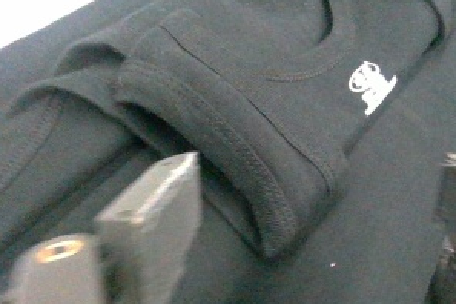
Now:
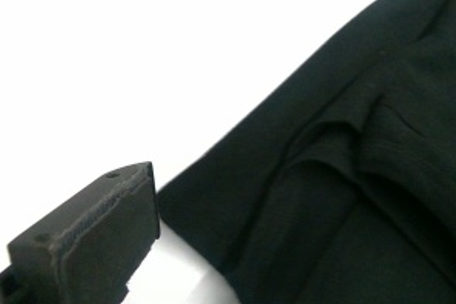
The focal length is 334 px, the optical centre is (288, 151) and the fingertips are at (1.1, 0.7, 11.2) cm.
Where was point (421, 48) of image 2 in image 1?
out of view
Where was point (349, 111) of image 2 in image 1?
[115, 32]
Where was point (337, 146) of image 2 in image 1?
[93, 72]
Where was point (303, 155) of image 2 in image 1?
[46, 82]
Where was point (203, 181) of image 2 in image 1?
out of view
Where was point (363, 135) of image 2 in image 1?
[124, 59]
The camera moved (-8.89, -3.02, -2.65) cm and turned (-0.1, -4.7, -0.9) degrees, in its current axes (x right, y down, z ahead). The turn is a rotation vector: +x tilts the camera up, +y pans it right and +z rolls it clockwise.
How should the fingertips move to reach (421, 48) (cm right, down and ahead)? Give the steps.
In image 1: out of view, so can't triangulate
Estimated depth ≈ 20.5 cm
Right of the camera = (x - centre x) · depth / focal length = (421 - 288) · 20.5 / 334 = 8.2 cm
Down from the camera = (y - centre y) · depth / focal length = (48 - 151) · 20.5 / 334 = -6.3 cm
Offset = (right, down, depth) - fingertips = (8.2, -6.3, 20.5) - (1.1, 0.7, 11.2) = (7.1, -7.0, 9.3) cm
Between the fingers? no
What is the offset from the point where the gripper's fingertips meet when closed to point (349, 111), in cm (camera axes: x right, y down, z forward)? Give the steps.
In image 1: (115, 32)
Lens distortion: small
With the camera's turn undone = (115, 32) rotated by (0.1, 4.7, 0.9) degrees = (150, 33)
Disparity in x = 150 - 349 = -199 px
Pixels from centre = 150 - 288 = -138 px
Depth = (focal length · move right - pixels from centre · move ahead) / disparity = (334 · (-8.89) - (-138) · (-2.65)) / (-199) = (-2969.26 - 365.7) / (-199) = -3334.96 / (-199) = 16.8 cm
Right of the camera = (x - centre x) · depth / focal length = (349 - 288) · 16.8 / 334 = 3.1 cm
Down from the camera = (y - centre y) · depth / focal length = (111 - 151) · 16.8 / 334 = -2.0 cm
Offset = (right, down, depth) - fingertips = (3.1, -2.0, 16.8) - (1.1, 0.7, 11.2) = (2.0, -2.7, 5.6) cm
Between the fingers? no
